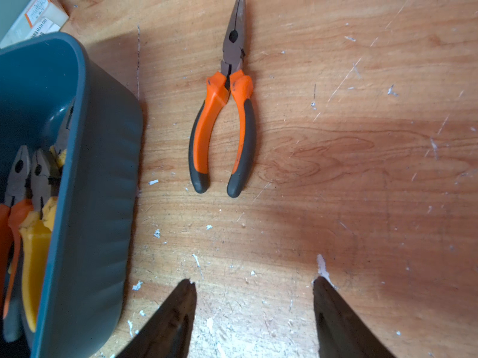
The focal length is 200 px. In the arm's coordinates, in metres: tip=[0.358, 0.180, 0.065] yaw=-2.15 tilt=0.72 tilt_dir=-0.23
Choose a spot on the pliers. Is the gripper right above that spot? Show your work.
Pliers: at (229, 80)
Going straight down, the gripper lands at: (274, 266)
Error right in the image ≈ -0.032 m
Error up in the image ≈ 0.135 m
Image right, in the arm's axes = (cos(yaw), sin(yaw)) = (cos(-2.15), sin(-2.15)) = (-0.547, -0.837)
Image up, in the arm's axes = (-sin(yaw), cos(yaw)) = (0.837, -0.547)
Move = error right × image right + error up × image up = -0.032 × (-0.547, -0.837) + 0.135 × (0.837, -0.547) = (0.130, -0.047) m
Target = tip + move = (0.358, 0.180) + (0.130, -0.047) = (0.488, 0.133) m
Length of the move = √(0.130² + (-0.047)²) = 0.138 m
Lined up (within 0.02 m)? 0.138 ≥ 0.02, so no
